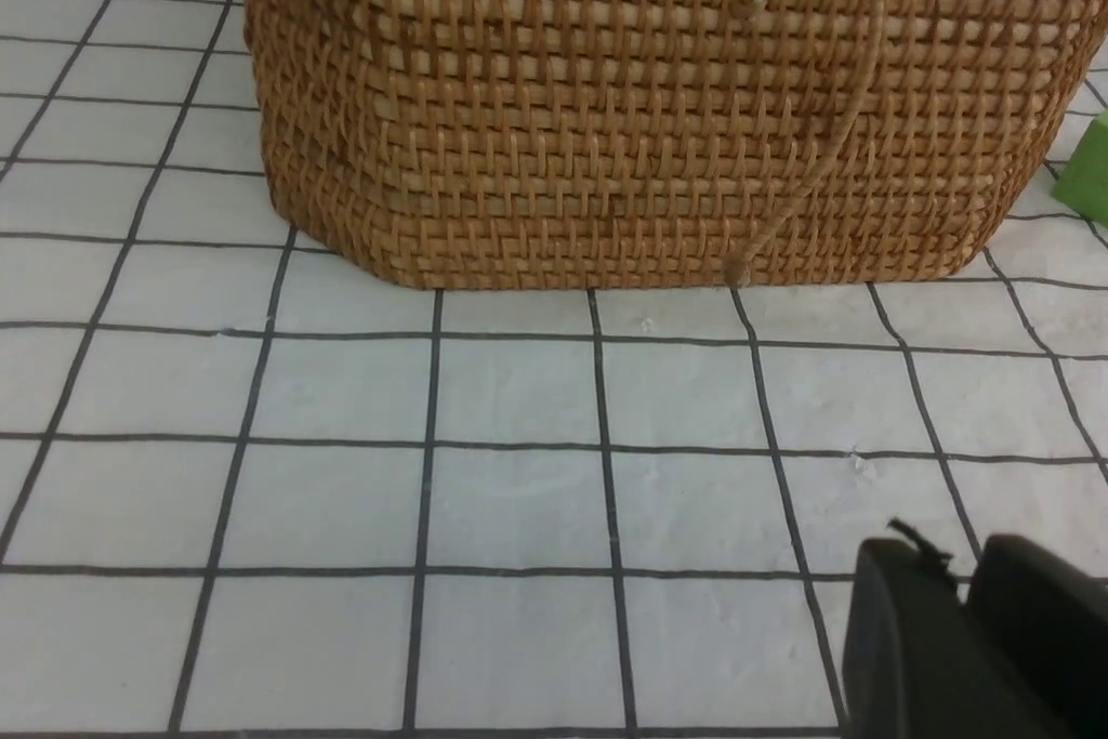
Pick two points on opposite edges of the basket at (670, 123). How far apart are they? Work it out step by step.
Actual size: about 23.9 cm
Opposite edges: (261, 124), (1060, 124)
Size in the image = 1060 - 261 = 799 px
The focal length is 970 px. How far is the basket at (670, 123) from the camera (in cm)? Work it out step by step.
Distance = focal length * actual size / size in the image = 970 * 23.9 / 799 = 29.0 cm
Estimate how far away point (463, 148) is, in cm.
26.3
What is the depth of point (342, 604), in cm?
22.0
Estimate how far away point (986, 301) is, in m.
0.318
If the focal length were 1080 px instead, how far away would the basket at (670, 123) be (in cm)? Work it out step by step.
Distance = focal length * actual size / size in the image = 1080 * 23.9 / 799 = 32.3 cm
